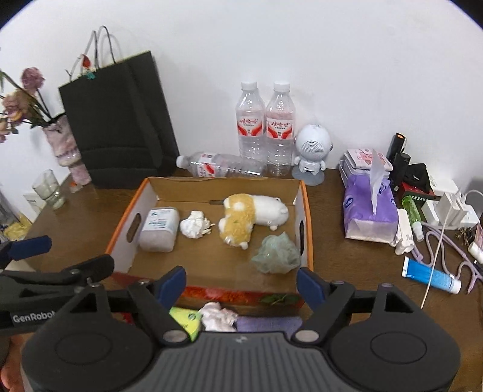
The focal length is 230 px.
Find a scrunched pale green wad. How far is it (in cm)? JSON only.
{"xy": [276, 254], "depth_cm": 32.8}
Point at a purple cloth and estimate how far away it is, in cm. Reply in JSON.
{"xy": [266, 324], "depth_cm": 29.4}
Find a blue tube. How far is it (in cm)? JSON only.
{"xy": [430, 276], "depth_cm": 30.6}
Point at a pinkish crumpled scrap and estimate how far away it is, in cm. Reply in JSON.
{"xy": [219, 315], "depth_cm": 28.9}
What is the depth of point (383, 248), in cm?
37.8
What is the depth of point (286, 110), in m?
0.414
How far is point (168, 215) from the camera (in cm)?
41.3
